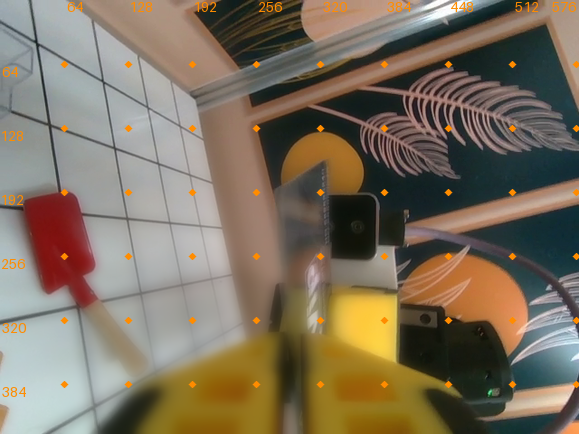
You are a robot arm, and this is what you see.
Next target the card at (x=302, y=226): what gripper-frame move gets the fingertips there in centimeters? Right: 0cm, up: 3cm and forward: 1cm.
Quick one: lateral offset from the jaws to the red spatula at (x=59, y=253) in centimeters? Left: 23cm.
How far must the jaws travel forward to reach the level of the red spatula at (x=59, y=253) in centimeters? 23cm.
